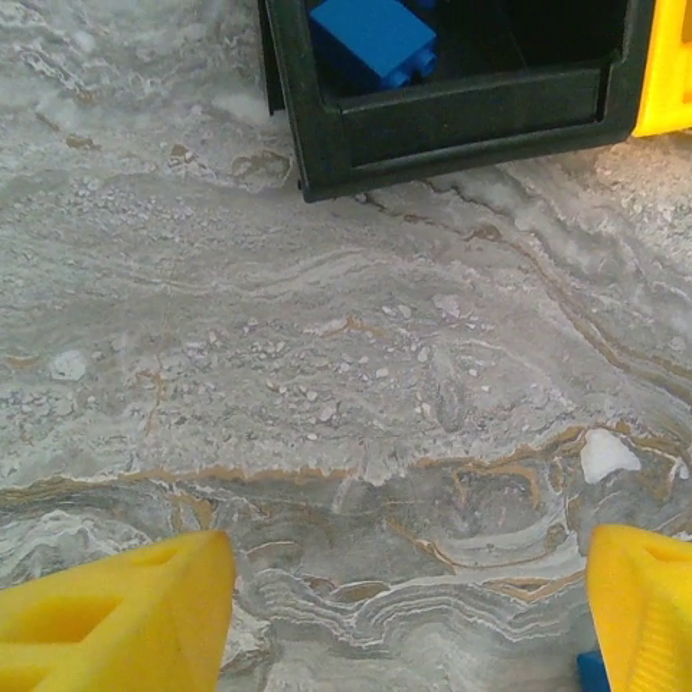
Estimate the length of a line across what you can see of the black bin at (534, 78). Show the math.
Actual size: about 13.0 cm
Edge pixels: (268, 100), (639, 100)
Apparent size = 639 - 268 = 371 px
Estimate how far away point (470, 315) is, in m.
0.20
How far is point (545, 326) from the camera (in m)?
0.21
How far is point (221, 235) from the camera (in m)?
0.20
